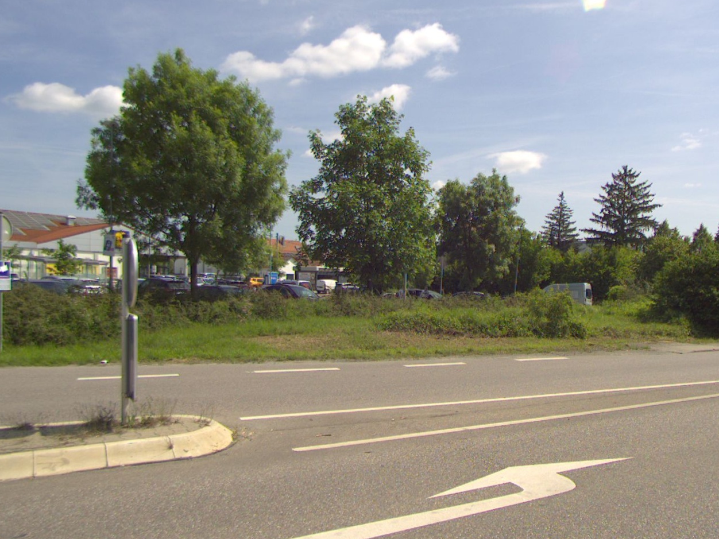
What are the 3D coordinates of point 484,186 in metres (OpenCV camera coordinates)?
(7.34, -4.67, 32.94)

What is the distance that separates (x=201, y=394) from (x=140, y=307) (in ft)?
27.8

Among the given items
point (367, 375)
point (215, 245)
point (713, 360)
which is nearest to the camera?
point (367, 375)

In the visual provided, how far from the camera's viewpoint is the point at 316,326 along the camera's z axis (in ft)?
55.6

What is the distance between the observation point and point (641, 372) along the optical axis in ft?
34.3

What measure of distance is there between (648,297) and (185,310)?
97.3ft

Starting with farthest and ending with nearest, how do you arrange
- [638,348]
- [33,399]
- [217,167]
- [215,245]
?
[215,245] > [217,167] > [638,348] > [33,399]

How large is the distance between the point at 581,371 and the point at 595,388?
1996 mm

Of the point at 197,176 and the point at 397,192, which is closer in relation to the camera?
the point at 197,176

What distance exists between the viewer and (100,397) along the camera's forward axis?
24.6 feet

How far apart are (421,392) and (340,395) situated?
1.24 m

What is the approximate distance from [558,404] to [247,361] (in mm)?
6639

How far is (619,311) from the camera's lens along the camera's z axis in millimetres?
31480

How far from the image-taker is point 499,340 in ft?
59.5

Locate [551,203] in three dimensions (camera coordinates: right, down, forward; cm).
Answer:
(2697, -892, 7830)

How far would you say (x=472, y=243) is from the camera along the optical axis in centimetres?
3190

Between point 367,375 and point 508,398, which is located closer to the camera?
point 508,398

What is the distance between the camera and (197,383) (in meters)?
8.92

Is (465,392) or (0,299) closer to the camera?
(465,392)

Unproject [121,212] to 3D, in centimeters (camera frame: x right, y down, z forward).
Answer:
(-731, -169, 1806)

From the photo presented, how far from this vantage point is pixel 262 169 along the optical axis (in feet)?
57.1

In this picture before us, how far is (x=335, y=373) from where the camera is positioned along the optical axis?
1031cm

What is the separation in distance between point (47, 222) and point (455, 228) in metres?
59.9
